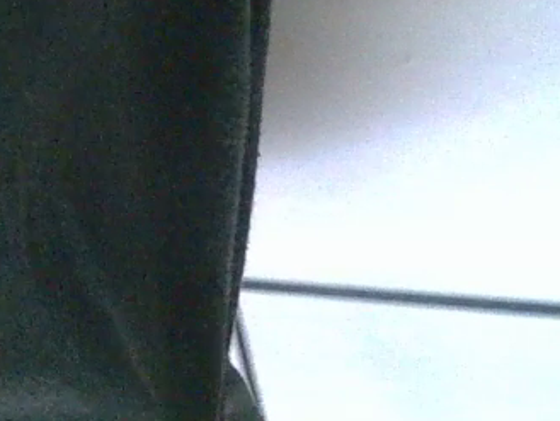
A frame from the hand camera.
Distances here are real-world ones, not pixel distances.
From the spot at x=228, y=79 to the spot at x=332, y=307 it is 88mm.
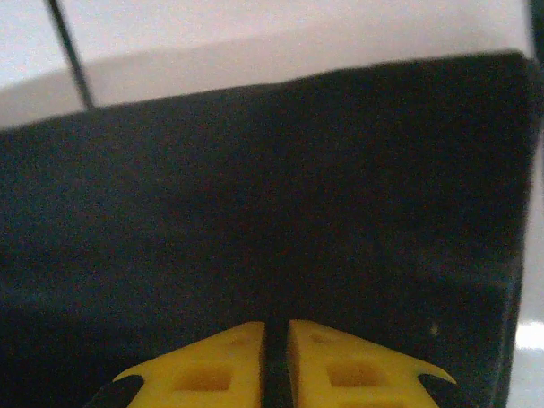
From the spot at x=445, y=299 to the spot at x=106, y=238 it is 90mm.
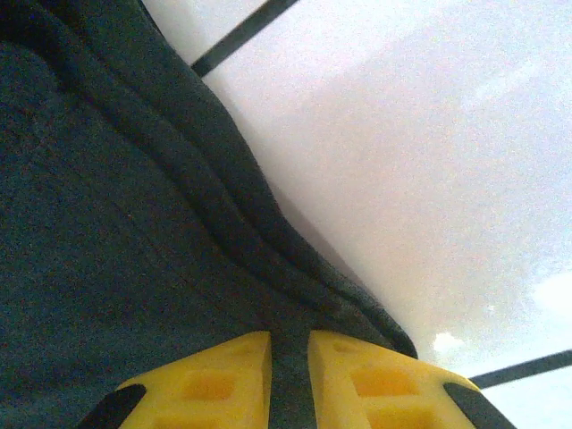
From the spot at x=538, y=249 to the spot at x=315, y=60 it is 62mm.
